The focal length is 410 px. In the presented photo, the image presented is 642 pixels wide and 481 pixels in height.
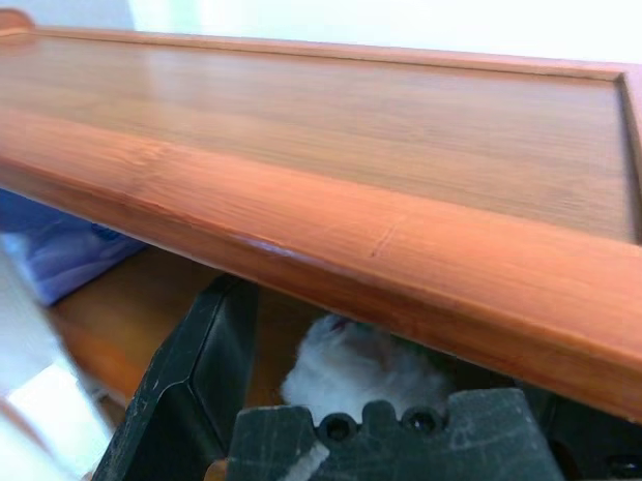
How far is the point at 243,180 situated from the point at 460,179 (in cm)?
6.5

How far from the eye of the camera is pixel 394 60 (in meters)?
0.260

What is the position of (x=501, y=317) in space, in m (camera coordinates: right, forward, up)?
(0.031, 0.070, -0.013)

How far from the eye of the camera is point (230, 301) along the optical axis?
0.301 ft

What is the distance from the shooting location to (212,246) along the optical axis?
3.62 inches

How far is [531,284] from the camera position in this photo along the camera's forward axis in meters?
0.074

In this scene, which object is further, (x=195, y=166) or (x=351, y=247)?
(x=195, y=166)

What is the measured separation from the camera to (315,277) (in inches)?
3.23

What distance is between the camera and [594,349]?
0.067 m

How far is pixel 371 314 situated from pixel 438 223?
0.078ft

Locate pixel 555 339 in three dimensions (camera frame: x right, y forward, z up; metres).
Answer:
(0.040, 0.068, -0.017)

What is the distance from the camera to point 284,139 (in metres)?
0.149

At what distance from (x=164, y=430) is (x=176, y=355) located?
0.043ft

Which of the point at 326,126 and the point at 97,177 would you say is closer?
the point at 97,177

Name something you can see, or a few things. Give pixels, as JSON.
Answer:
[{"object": "purple box", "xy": [55, 249]}, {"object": "toy", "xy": [355, 369]}]

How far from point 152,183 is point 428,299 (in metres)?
0.075

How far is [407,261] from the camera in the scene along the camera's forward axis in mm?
78

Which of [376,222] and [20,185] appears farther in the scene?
[20,185]
